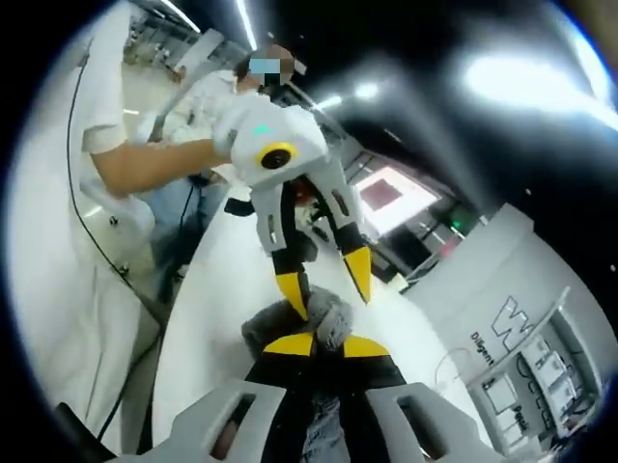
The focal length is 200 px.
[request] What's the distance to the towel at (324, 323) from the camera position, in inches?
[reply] 4.2 inches.
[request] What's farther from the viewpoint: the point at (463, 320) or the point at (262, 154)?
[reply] The point at (463, 320).
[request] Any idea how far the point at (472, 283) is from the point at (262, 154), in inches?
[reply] 110.9 inches.
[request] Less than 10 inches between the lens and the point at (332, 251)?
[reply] No.
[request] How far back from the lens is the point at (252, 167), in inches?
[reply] 5.6 inches.
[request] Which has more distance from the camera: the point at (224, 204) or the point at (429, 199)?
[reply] The point at (429, 199).
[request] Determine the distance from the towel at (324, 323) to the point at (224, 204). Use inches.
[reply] 14.1 inches.
